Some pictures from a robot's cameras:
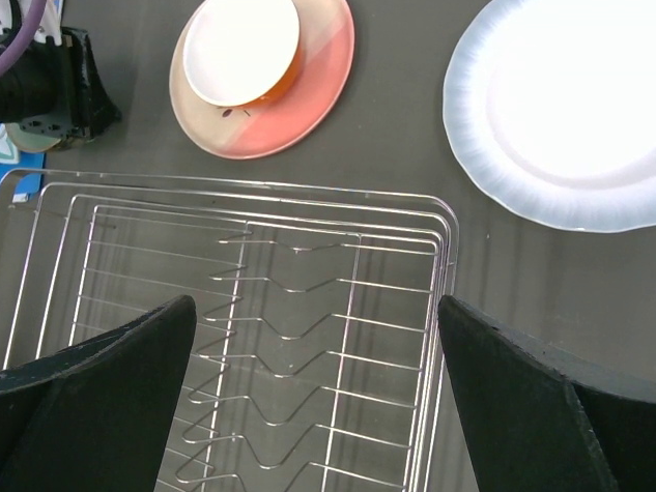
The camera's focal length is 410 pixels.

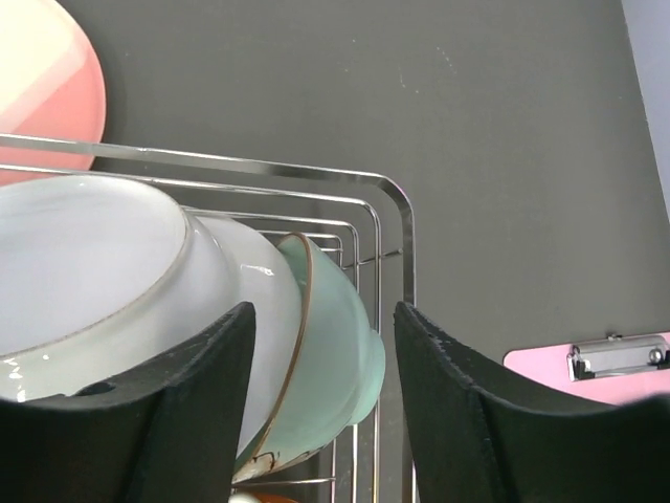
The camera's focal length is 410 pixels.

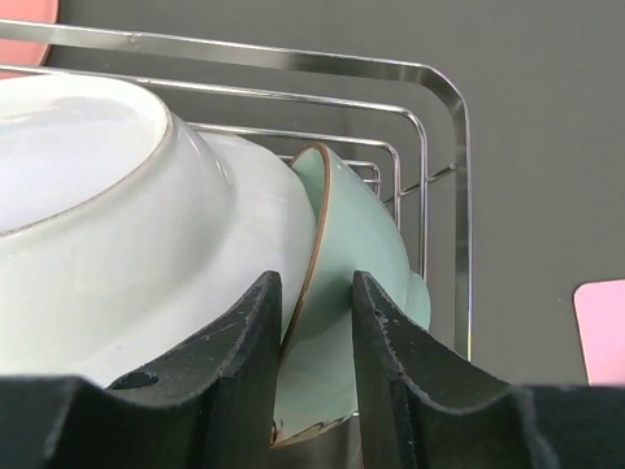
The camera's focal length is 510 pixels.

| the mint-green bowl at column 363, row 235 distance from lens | 157 millimetres. |
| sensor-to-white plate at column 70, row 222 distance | 131 millimetres. |
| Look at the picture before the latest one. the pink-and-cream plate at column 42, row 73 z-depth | 279 millimetres. |
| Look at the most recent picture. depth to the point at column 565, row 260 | 300 millimetres. |
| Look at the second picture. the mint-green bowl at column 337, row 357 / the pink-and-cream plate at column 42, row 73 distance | 285 millimetres. |
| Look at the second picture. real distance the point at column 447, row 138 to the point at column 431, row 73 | 60 millimetres. |
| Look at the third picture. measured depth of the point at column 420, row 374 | 78 millimetres. |
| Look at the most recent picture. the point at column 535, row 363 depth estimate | 290 millimetres. |
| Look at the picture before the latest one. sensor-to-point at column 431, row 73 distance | 352 millimetres. |
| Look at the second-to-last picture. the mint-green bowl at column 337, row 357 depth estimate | 167 millimetres. |
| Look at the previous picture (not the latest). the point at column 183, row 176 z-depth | 295 millimetres. |
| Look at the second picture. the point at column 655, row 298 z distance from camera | 365 millimetres. |
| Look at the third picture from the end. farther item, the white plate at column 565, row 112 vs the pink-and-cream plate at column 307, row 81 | The pink-and-cream plate. |
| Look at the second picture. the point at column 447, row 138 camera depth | 345 millimetres. |
